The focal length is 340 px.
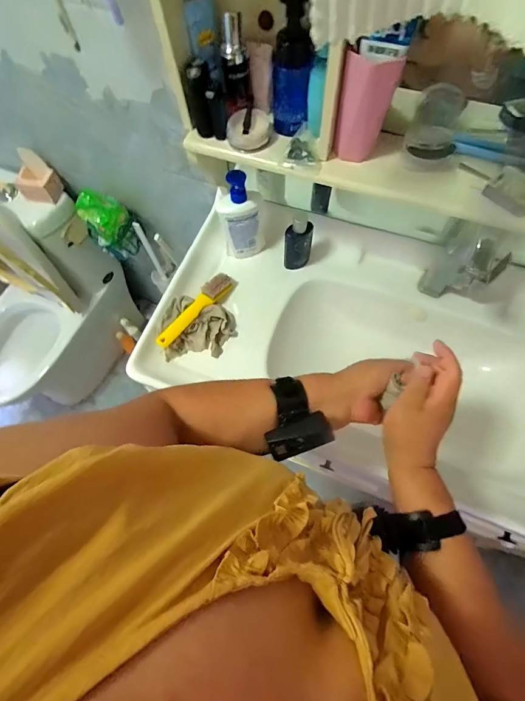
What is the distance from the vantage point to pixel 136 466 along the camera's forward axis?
0.654 ft

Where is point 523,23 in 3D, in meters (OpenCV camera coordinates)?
(0.184, -0.230, 0.241)

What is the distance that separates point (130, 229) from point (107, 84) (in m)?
0.40

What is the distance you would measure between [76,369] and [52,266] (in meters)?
0.45

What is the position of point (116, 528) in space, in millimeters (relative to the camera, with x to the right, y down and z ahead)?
(-72, 88, 170)

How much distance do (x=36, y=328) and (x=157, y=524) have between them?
1552mm

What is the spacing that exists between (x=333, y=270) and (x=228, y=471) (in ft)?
2.00

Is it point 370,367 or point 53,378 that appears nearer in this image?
point 370,367

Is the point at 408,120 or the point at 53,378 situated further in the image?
the point at 53,378

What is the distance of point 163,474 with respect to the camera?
8.41 inches

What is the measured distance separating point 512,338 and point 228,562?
0.76 meters

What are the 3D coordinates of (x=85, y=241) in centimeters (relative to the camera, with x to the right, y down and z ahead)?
(-56.9, -34.8, 110.3)

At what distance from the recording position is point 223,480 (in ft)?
0.82

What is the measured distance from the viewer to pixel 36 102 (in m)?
0.76

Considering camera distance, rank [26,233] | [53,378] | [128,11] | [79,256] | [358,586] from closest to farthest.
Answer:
[358,586] → [128,11] → [26,233] → [79,256] → [53,378]

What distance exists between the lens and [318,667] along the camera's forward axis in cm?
18.4

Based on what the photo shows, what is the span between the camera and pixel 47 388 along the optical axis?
1298mm

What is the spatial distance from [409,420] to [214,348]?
41.2 centimetres

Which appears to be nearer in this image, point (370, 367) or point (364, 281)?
point (370, 367)

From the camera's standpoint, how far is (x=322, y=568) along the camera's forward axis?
20.5cm

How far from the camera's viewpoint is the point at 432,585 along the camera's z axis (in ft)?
1.06

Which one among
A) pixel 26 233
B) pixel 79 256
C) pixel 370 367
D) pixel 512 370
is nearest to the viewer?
pixel 370 367

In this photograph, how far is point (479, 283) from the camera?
2.104 feet
